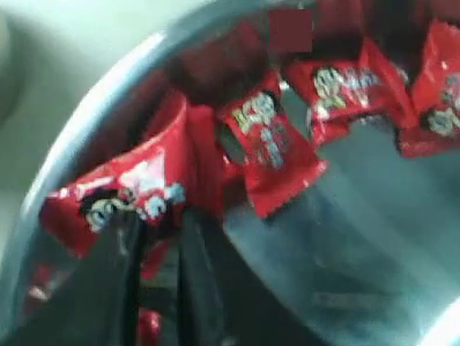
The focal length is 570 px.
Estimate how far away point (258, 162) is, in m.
0.180
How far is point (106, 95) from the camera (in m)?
0.168
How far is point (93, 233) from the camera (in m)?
0.119
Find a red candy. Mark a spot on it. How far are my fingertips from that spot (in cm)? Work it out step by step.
Where the fingertips would meet: at (163, 250), depth ≈ 12.0 cm
Red candy: at (281, 162), depth ≈ 18.1 cm
Ahead = object depth − fingertip depth = 18.1 − 12.0 = 6.1 cm
Right of the fingertips ≈ 3.7 cm
Down from the fingertips ≈ -1.2 cm
Straight-line distance = √(ahead² + right² + down²) = √(6.1² + 3.7² + (-1.2)²) = 7.2 cm
